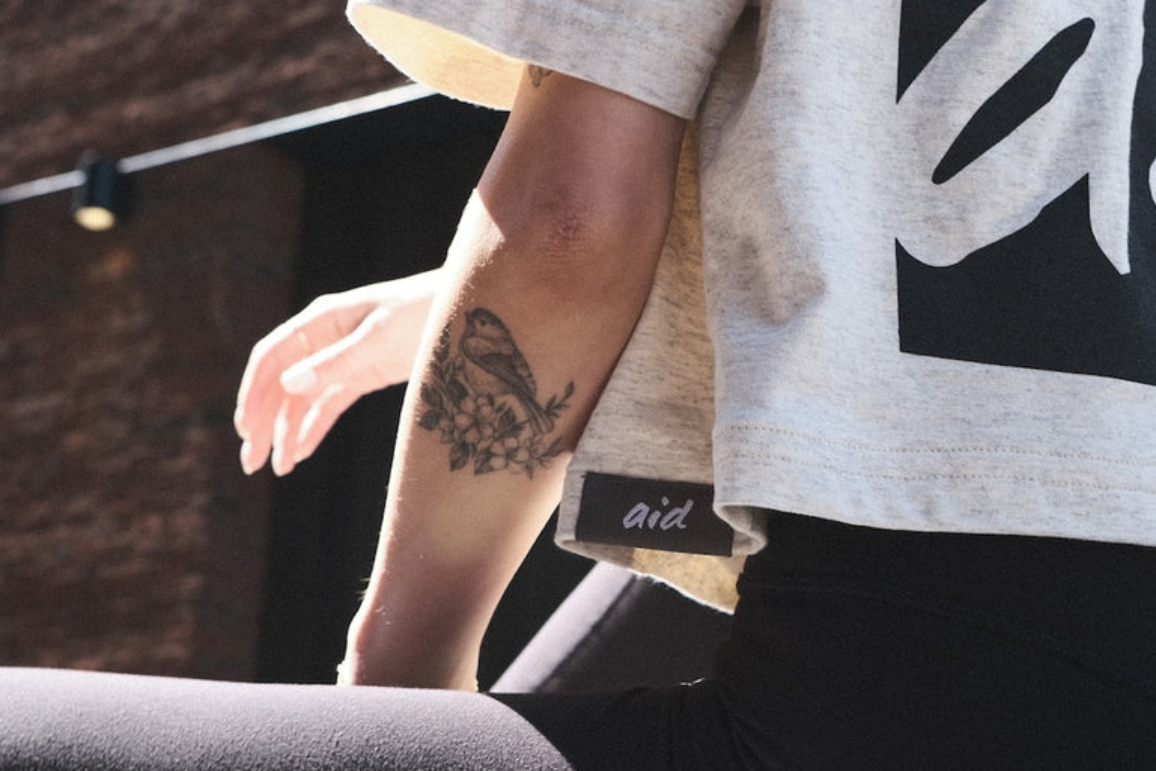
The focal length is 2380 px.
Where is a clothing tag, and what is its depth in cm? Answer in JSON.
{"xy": [651, 515], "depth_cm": 95.2}
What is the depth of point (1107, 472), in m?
0.919
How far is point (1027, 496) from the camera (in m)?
0.905
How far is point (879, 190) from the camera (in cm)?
95.2
